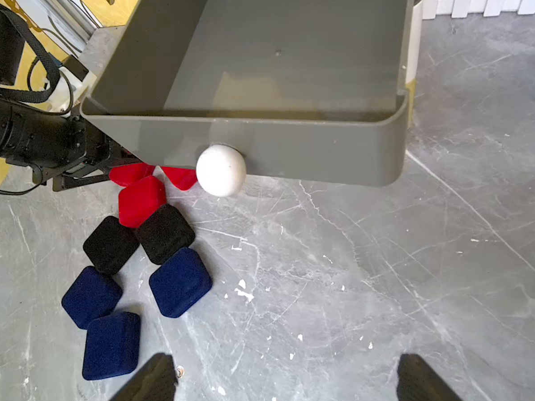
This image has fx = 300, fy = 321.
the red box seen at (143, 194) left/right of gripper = left
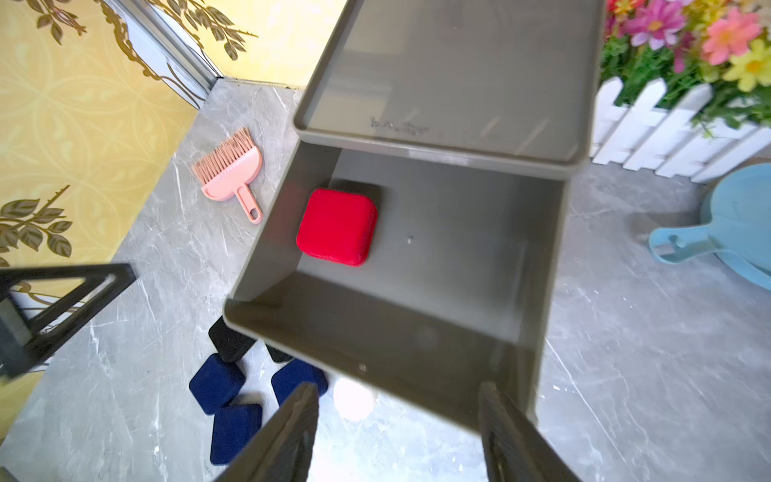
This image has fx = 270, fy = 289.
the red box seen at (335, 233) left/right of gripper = left
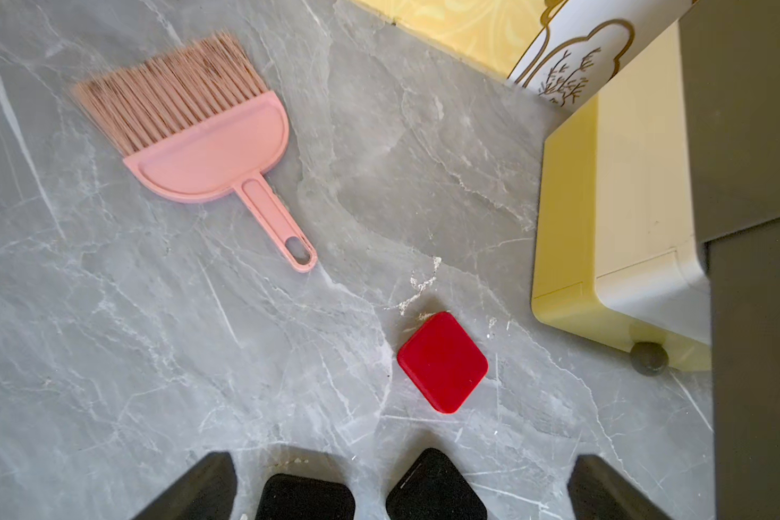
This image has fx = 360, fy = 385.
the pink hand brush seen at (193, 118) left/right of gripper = left
